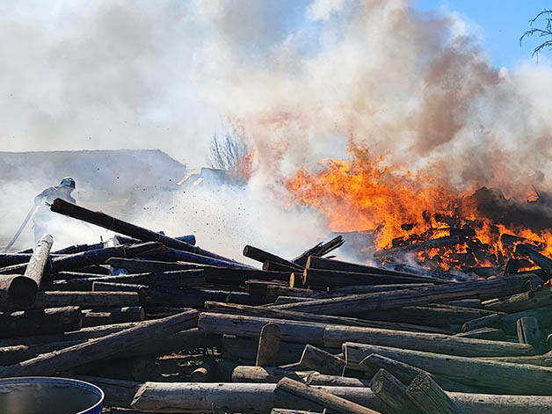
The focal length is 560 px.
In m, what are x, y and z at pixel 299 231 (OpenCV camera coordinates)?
(0.75, 0.76, 17.75)

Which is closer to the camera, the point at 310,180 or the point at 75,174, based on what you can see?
the point at 310,180

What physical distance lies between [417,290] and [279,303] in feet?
6.26

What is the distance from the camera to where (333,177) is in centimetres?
1787

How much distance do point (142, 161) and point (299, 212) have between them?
3734cm

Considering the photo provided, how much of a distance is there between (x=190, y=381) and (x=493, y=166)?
1289 centimetres

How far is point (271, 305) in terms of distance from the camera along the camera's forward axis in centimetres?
778

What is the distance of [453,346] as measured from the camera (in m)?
5.77

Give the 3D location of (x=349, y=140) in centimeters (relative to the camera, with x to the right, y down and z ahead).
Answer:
(245, -222, 1846)

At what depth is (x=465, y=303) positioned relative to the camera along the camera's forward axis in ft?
24.9

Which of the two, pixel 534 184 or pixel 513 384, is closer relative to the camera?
pixel 513 384

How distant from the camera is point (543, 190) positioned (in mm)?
15823

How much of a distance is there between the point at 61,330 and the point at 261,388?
3.12 metres

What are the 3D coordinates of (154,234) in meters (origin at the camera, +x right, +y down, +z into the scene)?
(-2.20, 0.49, 10.53)

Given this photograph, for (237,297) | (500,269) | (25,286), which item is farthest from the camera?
(500,269)

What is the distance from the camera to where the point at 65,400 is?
2991mm

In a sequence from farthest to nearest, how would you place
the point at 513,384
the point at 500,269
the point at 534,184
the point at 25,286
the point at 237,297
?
the point at 534,184
the point at 500,269
the point at 237,297
the point at 25,286
the point at 513,384

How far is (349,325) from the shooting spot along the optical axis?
6606 mm

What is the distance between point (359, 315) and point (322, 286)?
1.44 m

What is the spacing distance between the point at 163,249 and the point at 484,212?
9151 mm

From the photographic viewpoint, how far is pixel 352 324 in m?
6.67

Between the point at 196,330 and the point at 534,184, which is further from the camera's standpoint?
the point at 534,184

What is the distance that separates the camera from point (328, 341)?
6.11 meters
